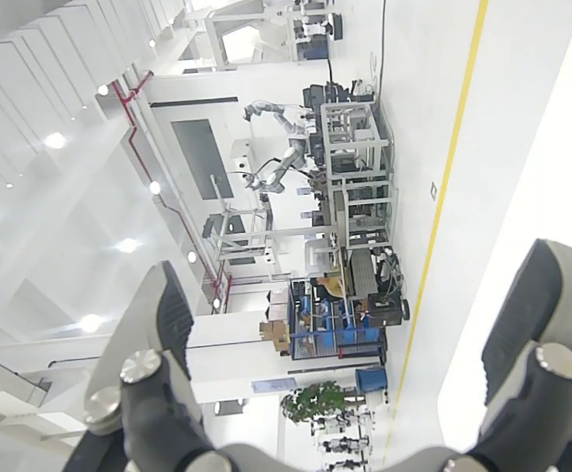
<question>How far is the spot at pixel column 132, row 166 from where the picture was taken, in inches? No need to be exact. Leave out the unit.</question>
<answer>259</answer>
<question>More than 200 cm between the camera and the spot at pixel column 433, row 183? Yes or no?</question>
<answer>yes</answer>
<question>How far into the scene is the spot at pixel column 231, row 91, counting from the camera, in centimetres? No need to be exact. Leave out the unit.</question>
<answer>667</answer>
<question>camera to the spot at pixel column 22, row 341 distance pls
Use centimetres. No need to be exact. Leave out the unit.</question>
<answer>501</answer>
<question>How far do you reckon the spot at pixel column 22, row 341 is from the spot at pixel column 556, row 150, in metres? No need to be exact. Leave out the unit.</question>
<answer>6.07</answer>
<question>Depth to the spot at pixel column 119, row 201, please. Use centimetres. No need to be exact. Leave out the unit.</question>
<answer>633</answer>
